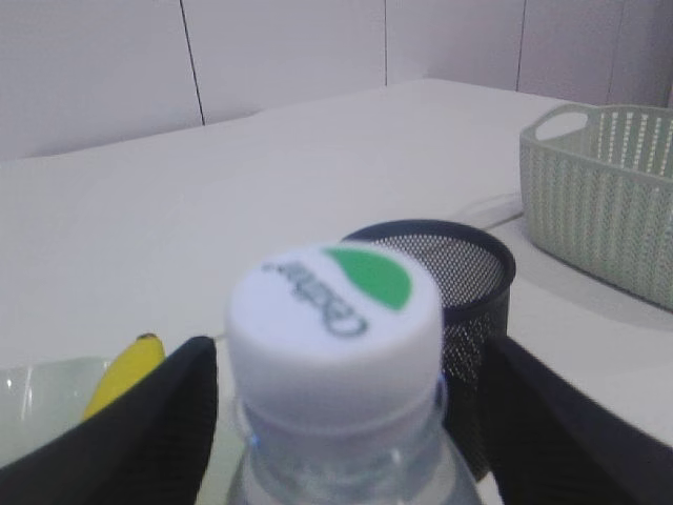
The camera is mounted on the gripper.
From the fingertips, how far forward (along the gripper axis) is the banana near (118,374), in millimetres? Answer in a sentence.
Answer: The forward distance from the fingertips along the tool axis to the banana near (118,374) is 86 millimetres.
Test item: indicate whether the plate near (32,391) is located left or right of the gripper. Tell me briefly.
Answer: The plate near (32,391) is positioned to the gripper's left.
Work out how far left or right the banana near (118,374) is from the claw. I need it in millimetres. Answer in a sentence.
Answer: I need to move sideways to line up with the banana near (118,374), and the move is 97 millimetres to the left.
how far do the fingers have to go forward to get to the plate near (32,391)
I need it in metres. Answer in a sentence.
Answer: The fingertips would come level with the plate near (32,391) after a forward move of 0.109 metres.
